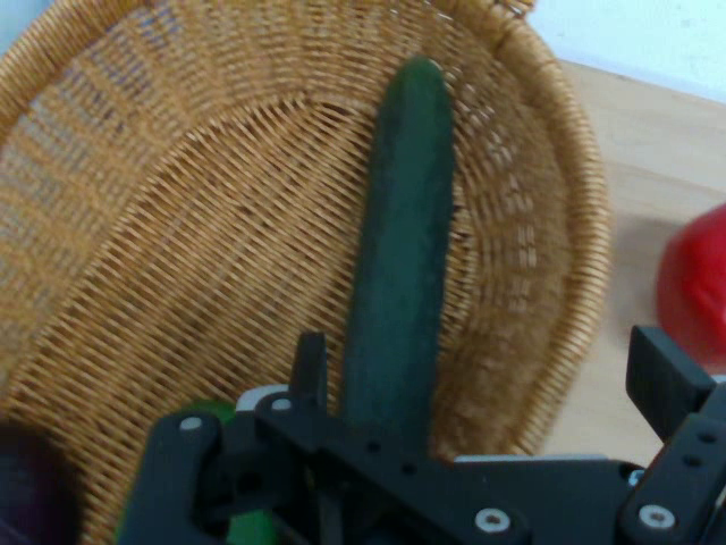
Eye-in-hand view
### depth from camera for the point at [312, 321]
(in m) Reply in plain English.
Looks like 0.323 m.

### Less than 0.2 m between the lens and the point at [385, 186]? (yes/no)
no

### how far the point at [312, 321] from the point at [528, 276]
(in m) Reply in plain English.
Close to 0.101 m.

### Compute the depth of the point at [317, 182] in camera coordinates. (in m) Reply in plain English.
0.341 m.

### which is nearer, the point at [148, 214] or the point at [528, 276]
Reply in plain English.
The point at [528, 276] is closer.

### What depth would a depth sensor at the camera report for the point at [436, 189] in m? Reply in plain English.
Close to 0.292 m.

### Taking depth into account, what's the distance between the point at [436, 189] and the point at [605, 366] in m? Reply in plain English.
My estimate is 0.109 m.

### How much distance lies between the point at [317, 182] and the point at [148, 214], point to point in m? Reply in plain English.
I get 0.086 m.

